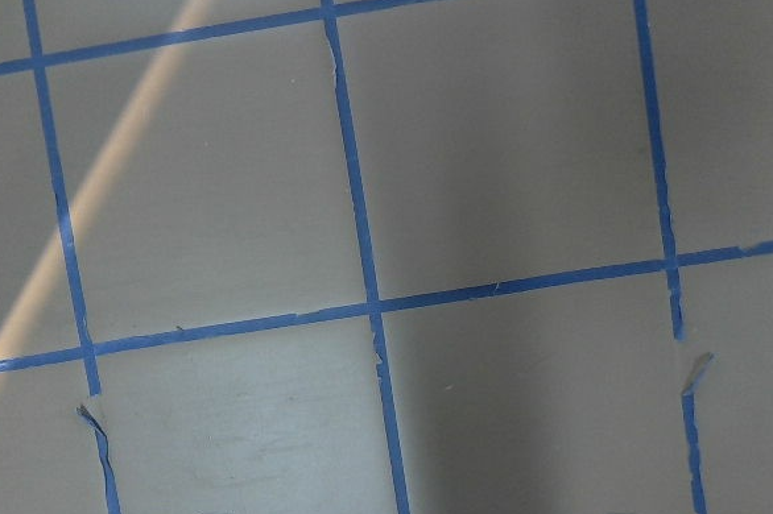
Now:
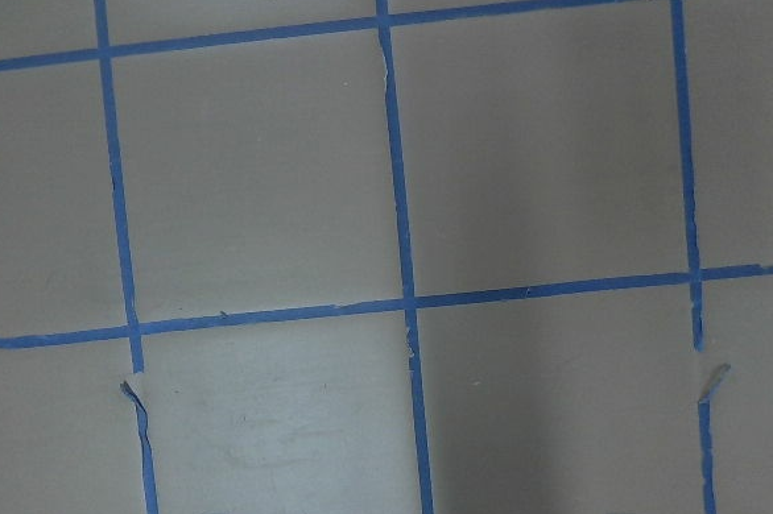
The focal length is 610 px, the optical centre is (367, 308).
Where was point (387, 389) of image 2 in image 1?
[355, 398]
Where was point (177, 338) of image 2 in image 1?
[133, 357]
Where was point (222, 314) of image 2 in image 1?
[178, 329]
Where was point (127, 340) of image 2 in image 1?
[81, 362]
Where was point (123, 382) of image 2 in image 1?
[80, 406]
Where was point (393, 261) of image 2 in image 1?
[354, 264]
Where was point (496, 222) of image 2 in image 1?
[460, 217]
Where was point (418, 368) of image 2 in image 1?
[387, 375]
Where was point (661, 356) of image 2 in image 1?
[640, 348]
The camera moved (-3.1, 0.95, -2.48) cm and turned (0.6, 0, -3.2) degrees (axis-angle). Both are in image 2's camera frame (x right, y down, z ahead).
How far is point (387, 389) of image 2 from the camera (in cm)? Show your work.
In image 1: (355, 398)
Lens distortion: small
Corrected for the turn = (355, 398) rotated by (-0.6, 0, 3.2) degrees = (350, 404)
Disparity in x = 350 - 387 = -37 px
Pixels from centre = 350 - 367 = -17 px
Depth = (focal length · move right - pixels from centre · move ahead) / disparity = (610 · (-3.1) - (-17) · (-2.48)) / (-37) = (-1891 - 42.16) / (-37) = -1933.16 / (-37) = 52.2 cm
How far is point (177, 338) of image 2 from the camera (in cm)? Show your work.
In image 1: (133, 357)
Lens distortion: small
Corrected for the turn = (133, 357) rotated by (-0.6, 0, 3.2) degrees = (130, 350)
Disparity in x = 130 - 177 = -47 px
Pixels from centre = 130 - 367 = -237 px
Depth = (focal length · move right - pixels from centre · move ahead) / disparity = (610 · (-3.1) - (-237) · (-2.48)) / (-47) = (-1891 - 587.76) / (-47) = -2478.76 / (-47) = 52.7 cm
